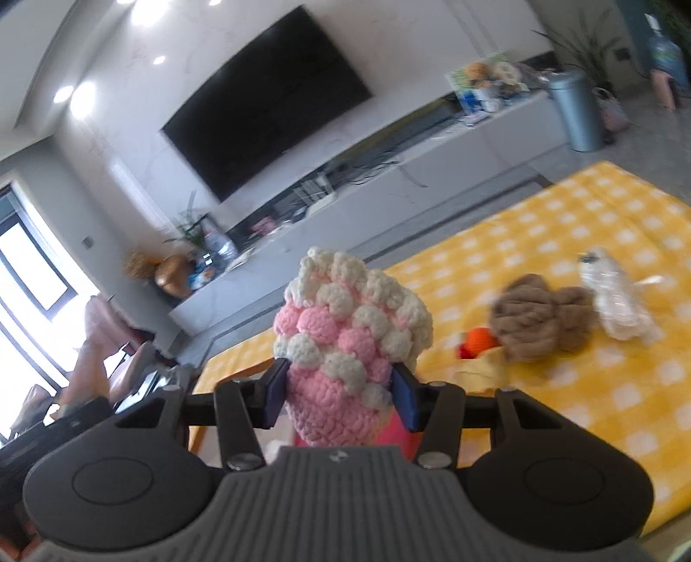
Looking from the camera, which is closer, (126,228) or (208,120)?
(208,120)

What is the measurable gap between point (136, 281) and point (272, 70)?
6.228ft

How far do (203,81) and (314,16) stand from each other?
0.742 metres

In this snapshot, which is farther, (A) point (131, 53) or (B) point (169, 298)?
(B) point (169, 298)

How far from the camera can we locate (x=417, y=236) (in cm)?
145.7

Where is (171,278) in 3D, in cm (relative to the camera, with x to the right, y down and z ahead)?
(-122.0, -9.2, 212.3)

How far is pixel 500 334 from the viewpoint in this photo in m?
0.310

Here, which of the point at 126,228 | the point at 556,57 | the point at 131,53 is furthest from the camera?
the point at 126,228

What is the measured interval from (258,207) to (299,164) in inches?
15.64

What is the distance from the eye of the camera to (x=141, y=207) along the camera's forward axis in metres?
2.023

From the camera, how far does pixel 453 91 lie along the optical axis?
140.4 cm

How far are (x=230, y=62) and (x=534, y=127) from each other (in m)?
1.604

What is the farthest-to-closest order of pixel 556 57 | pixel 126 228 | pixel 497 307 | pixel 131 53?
1. pixel 126 228
2. pixel 131 53
3. pixel 556 57
4. pixel 497 307

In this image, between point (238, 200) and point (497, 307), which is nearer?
point (497, 307)

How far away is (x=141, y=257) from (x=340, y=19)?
2082 mm

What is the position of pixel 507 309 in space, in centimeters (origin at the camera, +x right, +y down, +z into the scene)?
(17.9, 1.9, 31.3)

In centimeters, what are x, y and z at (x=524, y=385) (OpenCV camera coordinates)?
(19.1, 9.8, 28.7)

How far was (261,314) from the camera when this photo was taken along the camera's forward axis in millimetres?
1908

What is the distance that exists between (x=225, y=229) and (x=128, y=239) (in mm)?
947

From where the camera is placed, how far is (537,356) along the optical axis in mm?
264

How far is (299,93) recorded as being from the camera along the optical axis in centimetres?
144.0

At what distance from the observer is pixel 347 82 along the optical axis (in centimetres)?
138.3

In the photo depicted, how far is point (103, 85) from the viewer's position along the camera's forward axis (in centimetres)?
145.7
